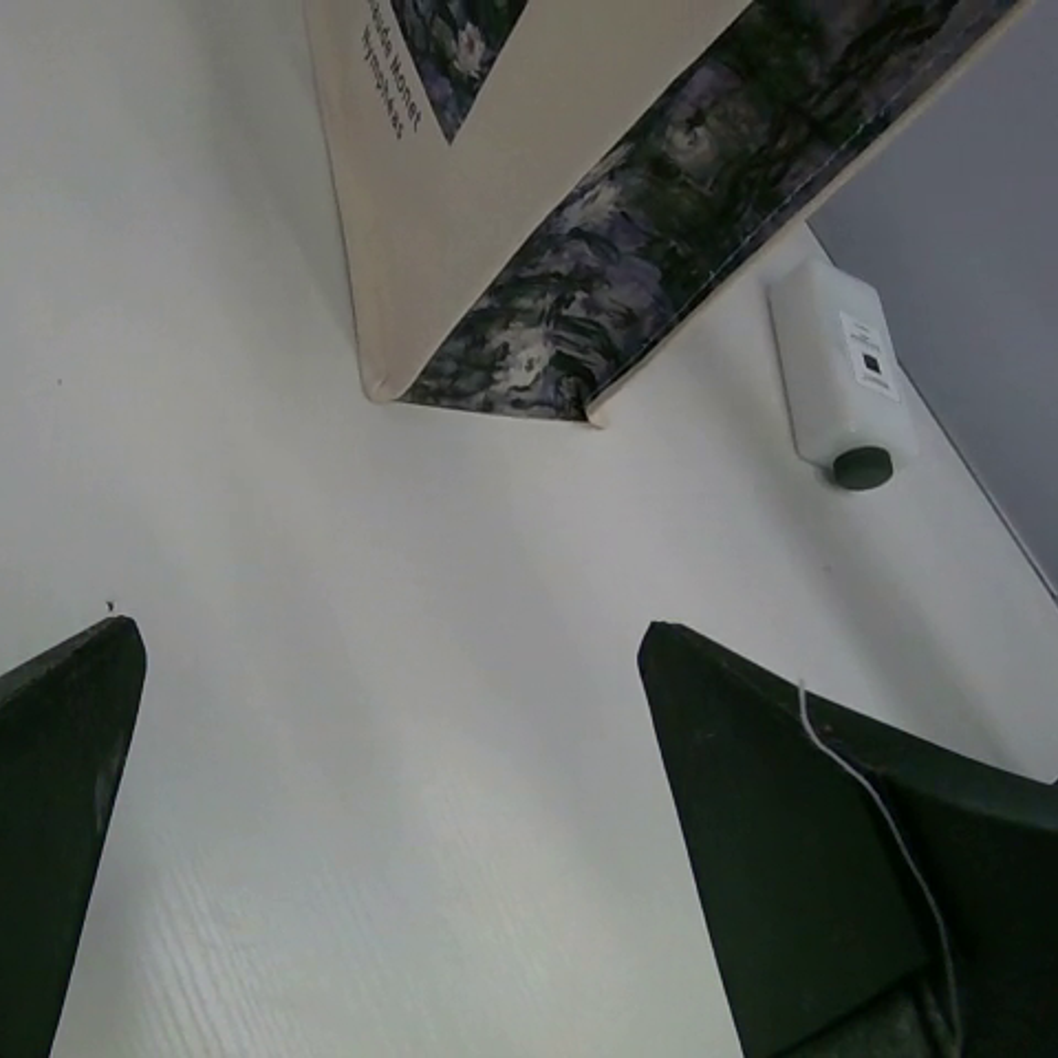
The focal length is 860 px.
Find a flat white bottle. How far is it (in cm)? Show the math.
Pixel: (836, 364)
Opposite edges: (782, 385), (896, 359)
Apparent size = √((896 − 782)² + (385 − 359)²) = 117 px
Physical size ≈ 8.3 cm
Distance from the camera = focal length × physical size / apparent size = 860 × 8.3 / 117 = 61.0 cm
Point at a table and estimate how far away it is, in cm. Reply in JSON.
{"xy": [31, 331], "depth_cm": 37.4}
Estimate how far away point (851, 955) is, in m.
0.083
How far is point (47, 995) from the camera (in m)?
0.111
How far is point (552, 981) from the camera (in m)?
0.348
